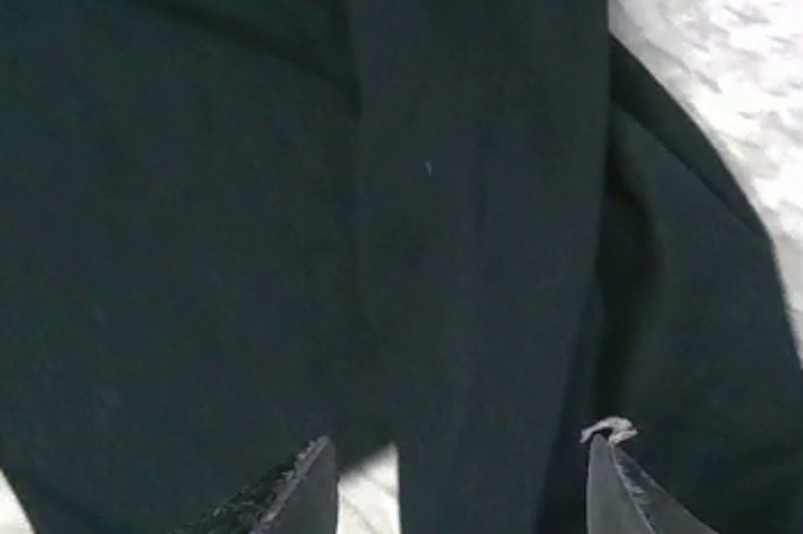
<question>how far in front of the tool tip is the dark fabric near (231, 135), along the approach</question>
<answer>146 mm.</answer>
<question>Align with the dark fabric: left or right?</question>
<answer>Left.</answer>
